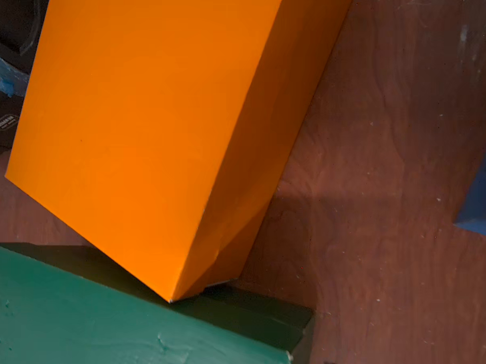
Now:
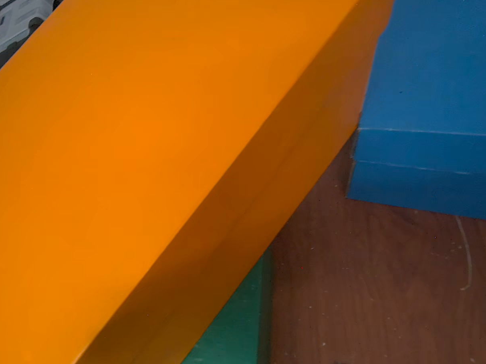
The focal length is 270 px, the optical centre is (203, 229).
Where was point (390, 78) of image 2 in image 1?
out of view
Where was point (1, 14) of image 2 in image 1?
out of view
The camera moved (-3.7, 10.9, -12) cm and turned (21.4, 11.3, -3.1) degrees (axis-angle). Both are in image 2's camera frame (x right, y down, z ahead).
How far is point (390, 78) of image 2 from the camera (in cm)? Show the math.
In image 1: out of view, so can't triangulate
Depth ≈ 23.7 cm
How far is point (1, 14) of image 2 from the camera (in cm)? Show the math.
In image 1: out of view, so can't triangulate
Depth ≈ 47.9 cm
